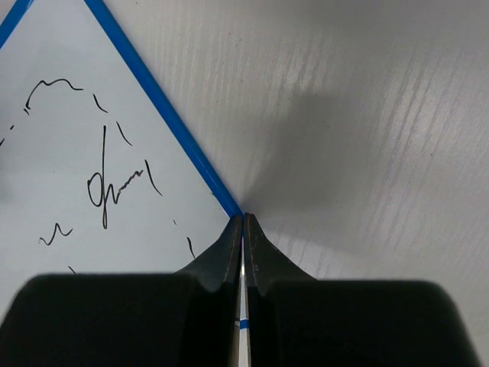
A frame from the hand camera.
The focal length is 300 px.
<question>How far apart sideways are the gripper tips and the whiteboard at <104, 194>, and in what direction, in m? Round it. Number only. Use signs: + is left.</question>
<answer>+0.08</answer>
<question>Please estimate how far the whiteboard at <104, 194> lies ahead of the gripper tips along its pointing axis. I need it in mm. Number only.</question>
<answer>26</answer>
